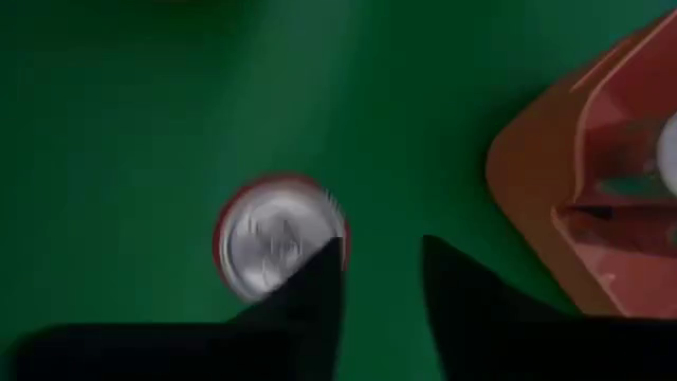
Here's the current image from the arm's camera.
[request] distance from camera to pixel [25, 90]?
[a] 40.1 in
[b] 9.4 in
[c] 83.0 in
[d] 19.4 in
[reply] b
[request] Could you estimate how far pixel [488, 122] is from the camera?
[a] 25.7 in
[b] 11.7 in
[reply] b
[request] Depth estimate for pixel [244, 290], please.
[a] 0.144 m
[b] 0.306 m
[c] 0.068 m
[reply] a
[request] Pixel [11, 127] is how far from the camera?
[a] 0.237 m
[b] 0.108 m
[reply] a
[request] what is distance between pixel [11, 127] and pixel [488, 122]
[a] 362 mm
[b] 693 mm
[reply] a
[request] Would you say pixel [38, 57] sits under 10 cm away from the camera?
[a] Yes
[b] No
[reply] b
